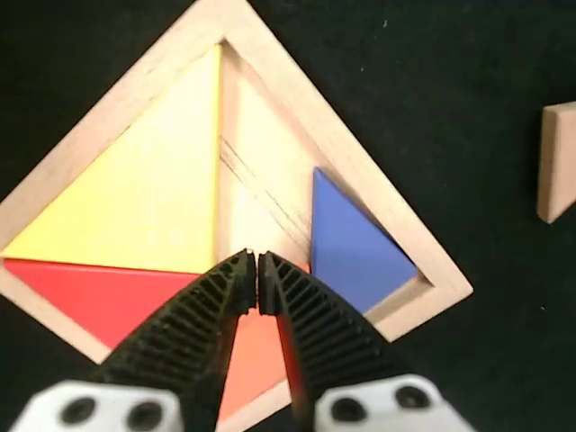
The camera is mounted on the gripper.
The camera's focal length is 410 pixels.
Q: How far does the dark blue triangle at (351, 243) lie from the point of view of this shot?
A: around 133 mm
Q: Work out how far the yellow triangle at (144, 194) is from the camera's viewpoint.
A: around 124 mm
Q: How far away from the viewer does the red triangle at (81, 292) sit?
A: around 137 mm
Q: Compute the norm of the vector from the dark blue triangle at (351, 243) to the yellow triangle at (144, 194).
A: around 67 mm
Q: does the surface at (571, 184) sit further than 300 mm away from the lens
A: no
Q: Let me know the depth of the surface at (441, 330).
A: around 153 mm
Q: Depth reading at the surface at (153, 355)?
A: around 87 mm
